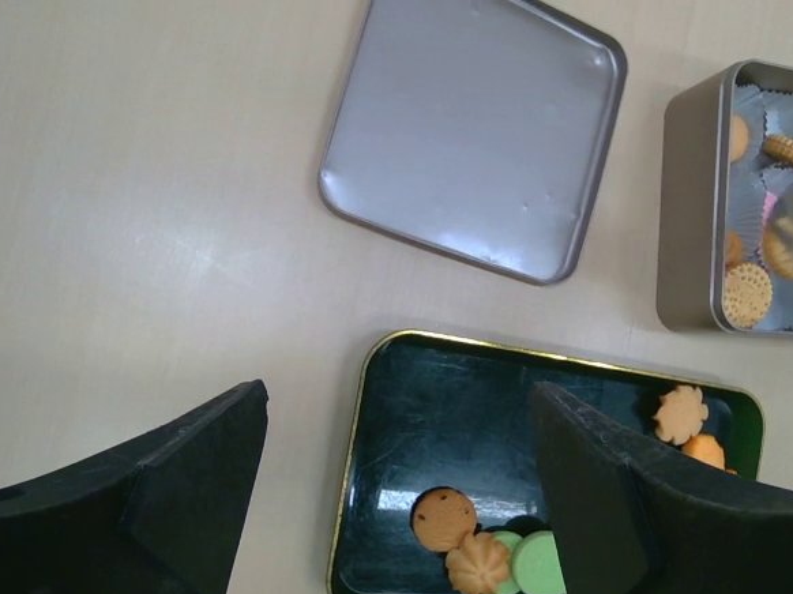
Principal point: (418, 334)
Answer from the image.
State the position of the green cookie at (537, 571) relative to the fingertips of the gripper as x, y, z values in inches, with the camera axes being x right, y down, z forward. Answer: (3.3, 5.5, 7.8)
